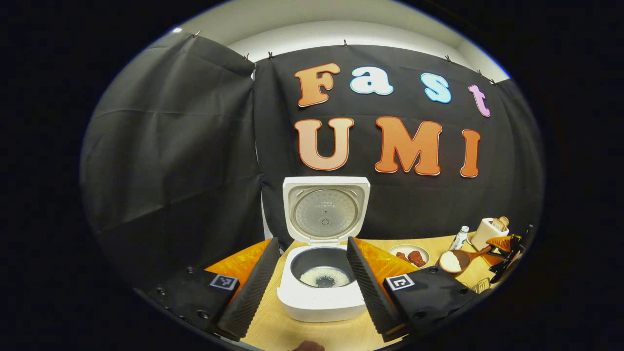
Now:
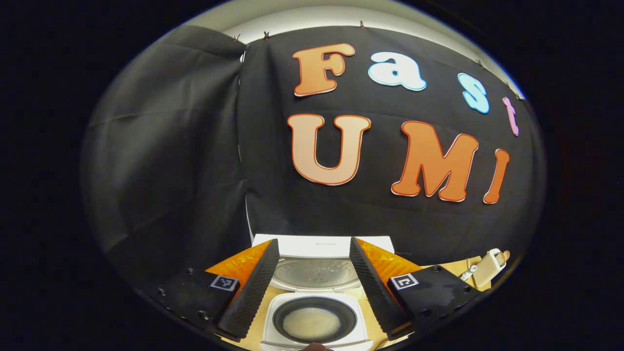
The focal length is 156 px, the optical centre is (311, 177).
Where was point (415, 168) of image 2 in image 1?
[390, 150]
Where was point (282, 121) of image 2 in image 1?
[289, 125]
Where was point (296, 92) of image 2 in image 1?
[300, 104]
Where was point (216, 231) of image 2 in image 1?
[237, 214]
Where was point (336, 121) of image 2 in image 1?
[330, 122]
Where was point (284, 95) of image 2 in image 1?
[290, 106]
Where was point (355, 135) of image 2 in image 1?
[344, 131]
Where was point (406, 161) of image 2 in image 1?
[382, 145]
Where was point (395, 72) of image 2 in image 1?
[369, 82]
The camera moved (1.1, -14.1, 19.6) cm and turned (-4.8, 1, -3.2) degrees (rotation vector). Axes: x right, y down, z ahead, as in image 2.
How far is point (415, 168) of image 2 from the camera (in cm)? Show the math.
Match in image 1: (390, 150)
Lens distortion: too large to triangulate
Depth ≈ 45.3 cm
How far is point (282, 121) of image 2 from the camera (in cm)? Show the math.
Match in image 1: (289, 125)
Lens distortion: too large to triangulate
Depth ≈ 66.3 cm
